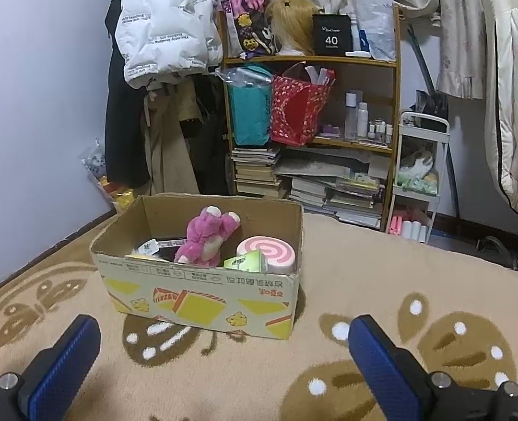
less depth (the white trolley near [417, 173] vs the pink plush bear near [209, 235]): The pink plush bear.
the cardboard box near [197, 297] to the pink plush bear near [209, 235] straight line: 94 millimeters.
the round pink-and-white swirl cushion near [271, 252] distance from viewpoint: 388 millimeters.
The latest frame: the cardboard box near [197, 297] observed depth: 312 millimeters.
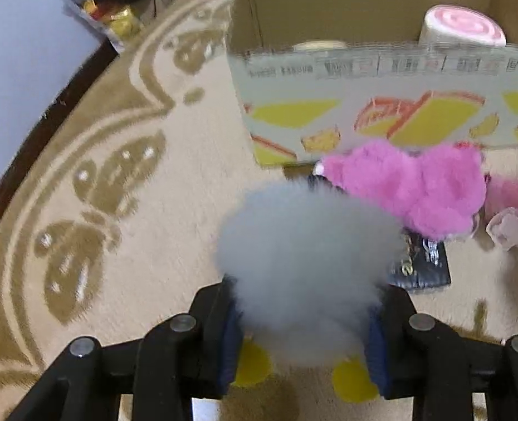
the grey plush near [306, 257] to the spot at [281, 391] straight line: 148 millimeters.
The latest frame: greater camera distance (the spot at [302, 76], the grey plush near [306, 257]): The spot at [302, 76].
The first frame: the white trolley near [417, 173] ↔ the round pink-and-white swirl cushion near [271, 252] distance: 880 millimeters.
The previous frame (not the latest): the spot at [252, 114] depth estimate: 1098 millimeters.
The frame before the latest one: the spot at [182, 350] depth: 316 millimeters.
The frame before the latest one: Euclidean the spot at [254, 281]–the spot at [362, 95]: 1075 millimeters.
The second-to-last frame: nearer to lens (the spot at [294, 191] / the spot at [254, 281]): The spot at [254, 281].
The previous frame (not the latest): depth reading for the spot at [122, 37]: 799 millimeters.
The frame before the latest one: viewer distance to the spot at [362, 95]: 1103 millimeters.
